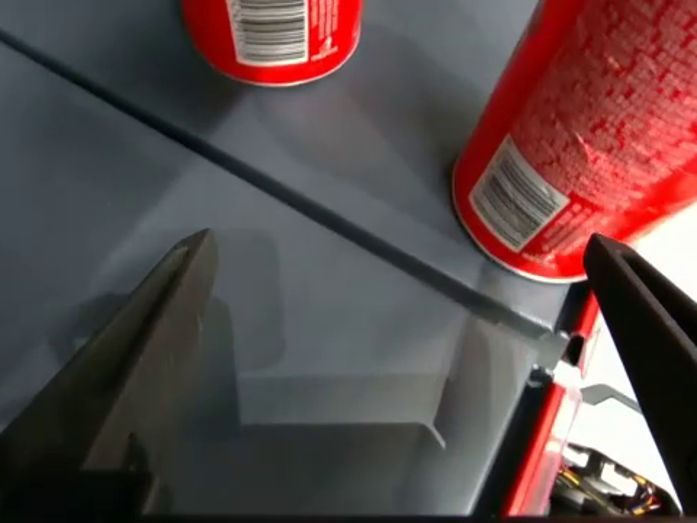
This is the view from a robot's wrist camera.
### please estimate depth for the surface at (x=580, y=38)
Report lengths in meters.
The surface at (x=580, y=38) sits about 0.097m away.

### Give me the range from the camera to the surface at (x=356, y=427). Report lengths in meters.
The depth is 0.142m.

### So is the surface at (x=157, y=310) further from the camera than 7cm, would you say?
Yep

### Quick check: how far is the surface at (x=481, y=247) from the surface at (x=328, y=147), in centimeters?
I get 6.7cm.

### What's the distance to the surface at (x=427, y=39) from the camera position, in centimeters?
Close to 20.5cm.

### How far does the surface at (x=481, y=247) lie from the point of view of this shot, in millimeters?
Depth: 165mm.

